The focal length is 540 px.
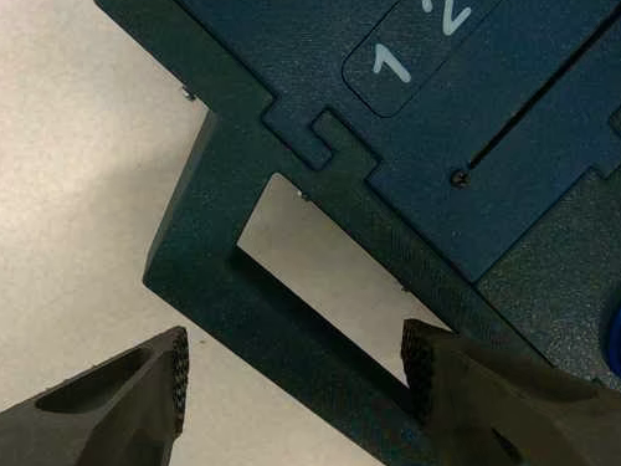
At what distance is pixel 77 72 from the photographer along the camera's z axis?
166 millimetres

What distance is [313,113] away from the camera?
10.9 cm

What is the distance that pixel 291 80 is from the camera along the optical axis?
10.7 cm

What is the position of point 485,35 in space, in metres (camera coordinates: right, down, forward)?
(0.035, -0.039, 0.113)

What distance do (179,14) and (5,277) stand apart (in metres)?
0.13

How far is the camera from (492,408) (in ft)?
0.32

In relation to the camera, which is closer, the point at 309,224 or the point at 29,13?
the point at 29,13

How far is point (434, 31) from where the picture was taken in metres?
0.11

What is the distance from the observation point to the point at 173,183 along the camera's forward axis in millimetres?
184

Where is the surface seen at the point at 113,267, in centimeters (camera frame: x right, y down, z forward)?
(-7.1, 1.2, 18.8)

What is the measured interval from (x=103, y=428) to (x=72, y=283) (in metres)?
0.12

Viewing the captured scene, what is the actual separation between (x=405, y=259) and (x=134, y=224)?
0.342ft

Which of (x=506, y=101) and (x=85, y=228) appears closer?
(x=506, y=101)

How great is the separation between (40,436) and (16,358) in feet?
0.45

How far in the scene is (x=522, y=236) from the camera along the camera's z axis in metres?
0.13

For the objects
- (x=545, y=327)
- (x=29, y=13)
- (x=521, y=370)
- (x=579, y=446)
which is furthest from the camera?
(x=29, y=13)

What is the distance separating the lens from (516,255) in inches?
5.04

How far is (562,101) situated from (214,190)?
7.6 cm

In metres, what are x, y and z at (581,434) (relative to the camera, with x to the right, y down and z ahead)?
(0.039, 0.029, 0.080)

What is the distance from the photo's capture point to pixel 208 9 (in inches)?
3.94

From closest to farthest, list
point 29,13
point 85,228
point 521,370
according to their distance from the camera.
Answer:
1. point 521,370
2. point 29,13
3. point 85,228

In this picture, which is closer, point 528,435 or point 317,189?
point 528,435

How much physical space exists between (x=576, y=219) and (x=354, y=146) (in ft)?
0.18
